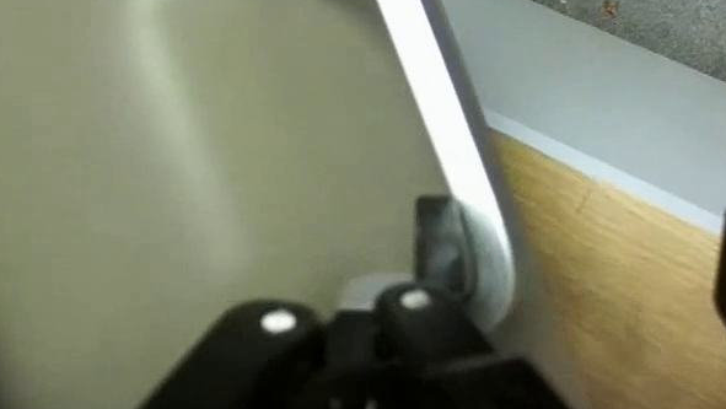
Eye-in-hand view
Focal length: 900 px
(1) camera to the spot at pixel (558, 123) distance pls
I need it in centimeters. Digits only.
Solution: 44.3
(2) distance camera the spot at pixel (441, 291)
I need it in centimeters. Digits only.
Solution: 12.7
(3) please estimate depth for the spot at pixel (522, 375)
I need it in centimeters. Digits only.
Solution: 10.0
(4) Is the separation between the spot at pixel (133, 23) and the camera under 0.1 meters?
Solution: No.
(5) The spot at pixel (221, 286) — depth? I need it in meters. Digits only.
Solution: 0.183
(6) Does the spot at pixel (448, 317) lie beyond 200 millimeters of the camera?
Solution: No.
